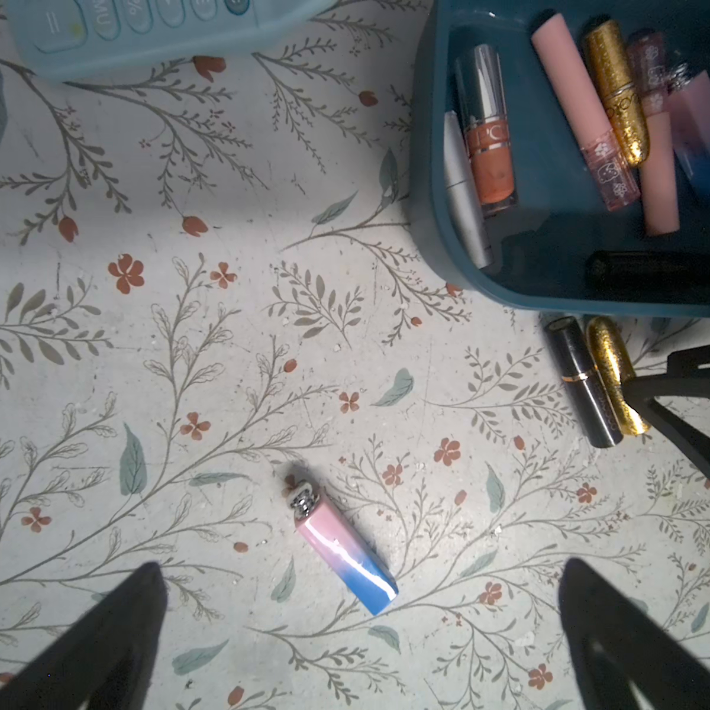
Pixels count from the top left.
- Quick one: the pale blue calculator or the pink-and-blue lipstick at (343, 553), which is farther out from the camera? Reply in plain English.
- In terms of distance to the camera, between the pink-and-blue lipstick at (343, 553) and the pale blue calculator the larger belongs to the pink-and-blue lipstick.
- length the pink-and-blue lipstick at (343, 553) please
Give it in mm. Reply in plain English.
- Tip to tip, the pink-and-blue lipstick at (343, 553) measures about 82 mm.
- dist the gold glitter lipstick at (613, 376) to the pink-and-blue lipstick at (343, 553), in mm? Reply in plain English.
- Between the gold glitter lipstick at (613, 376) and the pink-and-blue lipstick at (343, 553), the distance is 182 mm.
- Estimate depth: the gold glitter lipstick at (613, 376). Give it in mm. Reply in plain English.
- From the lens, the gold glitter lipstick at (613, 376) is about 233 mm away.
